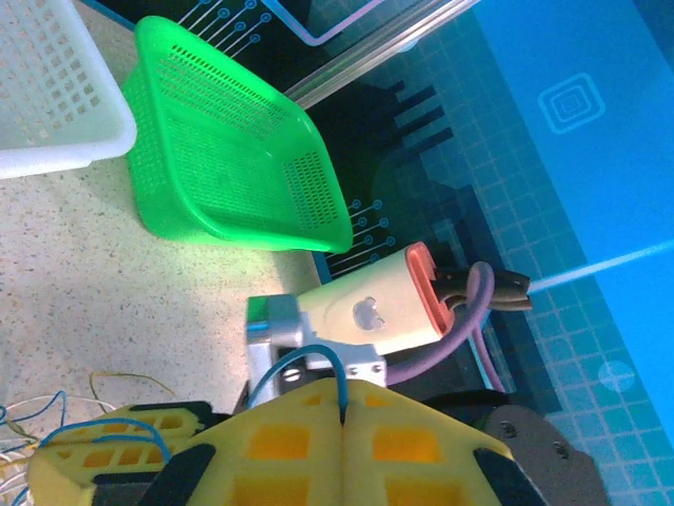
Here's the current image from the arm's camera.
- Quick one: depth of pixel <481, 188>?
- 67.6 centimeters from the camera.
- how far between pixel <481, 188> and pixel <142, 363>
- Somewhere around 55.5 centimeters.
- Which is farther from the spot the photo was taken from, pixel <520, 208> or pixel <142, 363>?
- Probably pixel <520, 208>.
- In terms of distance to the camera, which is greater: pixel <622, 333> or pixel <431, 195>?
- pixel <431, 195>
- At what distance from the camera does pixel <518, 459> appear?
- I'd estimate 15.7 centimeters.
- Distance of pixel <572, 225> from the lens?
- 61.1 centimeters or so.
